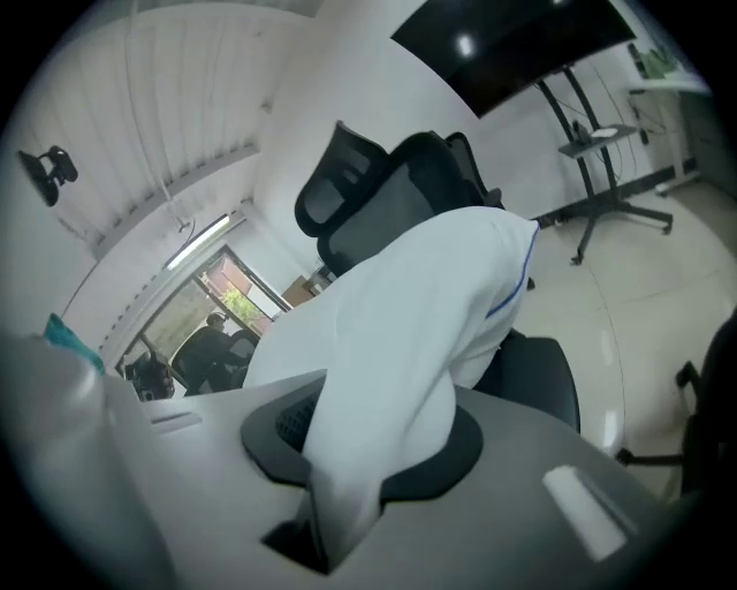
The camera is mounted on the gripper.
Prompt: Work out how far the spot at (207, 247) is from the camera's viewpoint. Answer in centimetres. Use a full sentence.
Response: The scene depth at the spot at (207, 247) is 263 centimeters.

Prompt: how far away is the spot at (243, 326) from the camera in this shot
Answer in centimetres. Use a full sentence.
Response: The picture puts the spot at (243, 326) at a depth of 295 centimeters.

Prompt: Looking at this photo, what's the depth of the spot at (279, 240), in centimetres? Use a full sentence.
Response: From where the picture was taken, the spot at (279, 240) is about 313 centimeters away.

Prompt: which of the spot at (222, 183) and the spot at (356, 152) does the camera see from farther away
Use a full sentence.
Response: Of the spot at (222, 183) and the spot at (356, 152), the one sitting further away is the spot at (222, 183).

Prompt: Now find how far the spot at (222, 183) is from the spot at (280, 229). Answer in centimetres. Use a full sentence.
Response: The direct distance between the spot at (280, 229) and the spot at (222, 183) works out to 128 centimeters.

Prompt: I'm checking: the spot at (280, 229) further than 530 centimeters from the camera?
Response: no

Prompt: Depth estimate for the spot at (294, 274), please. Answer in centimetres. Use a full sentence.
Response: The camera is separated from the spot at (294, 274) by 335 centimeters.

